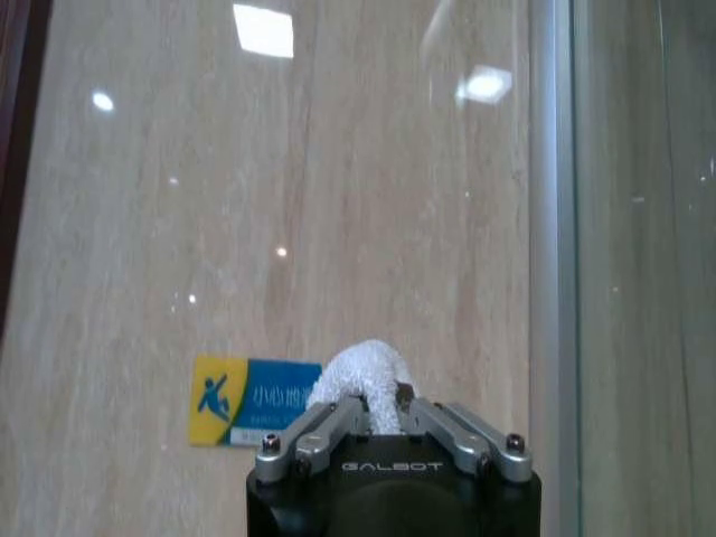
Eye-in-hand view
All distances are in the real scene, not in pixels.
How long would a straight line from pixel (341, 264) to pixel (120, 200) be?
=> Around 211 mm, point to point.
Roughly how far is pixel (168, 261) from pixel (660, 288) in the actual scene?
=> I get 520 mm.
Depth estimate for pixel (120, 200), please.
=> It's about 333 mm away.
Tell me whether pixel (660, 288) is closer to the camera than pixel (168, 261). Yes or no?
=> no
